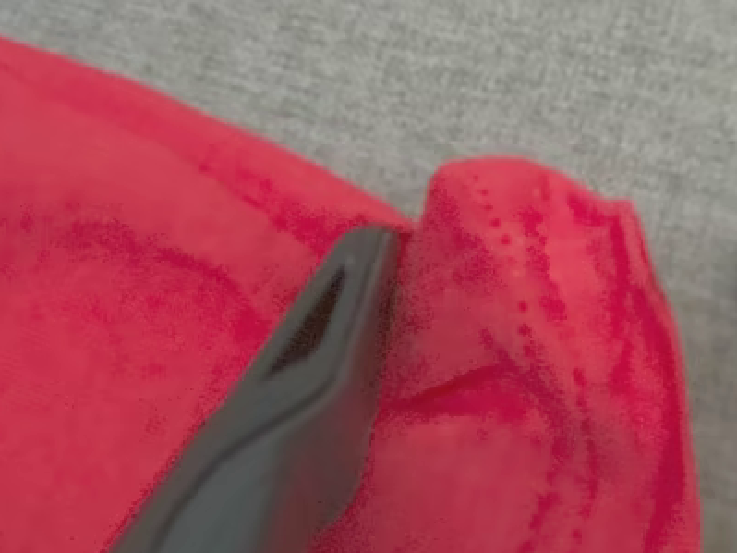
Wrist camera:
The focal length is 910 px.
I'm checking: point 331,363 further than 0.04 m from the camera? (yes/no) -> Yes
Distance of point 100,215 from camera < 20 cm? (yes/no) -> Yes
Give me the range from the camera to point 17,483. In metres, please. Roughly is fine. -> 0.10 m, roughly.
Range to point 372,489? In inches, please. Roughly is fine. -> Estimated at 4 in.
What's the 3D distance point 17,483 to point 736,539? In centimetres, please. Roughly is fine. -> About 7 cm.
